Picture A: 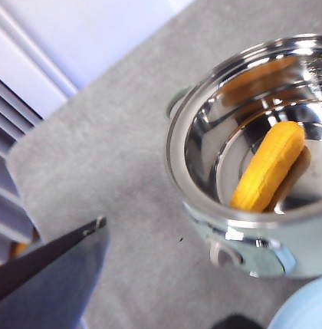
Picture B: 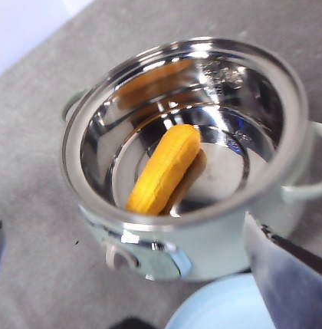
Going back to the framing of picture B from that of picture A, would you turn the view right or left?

right

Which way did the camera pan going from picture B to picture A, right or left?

left

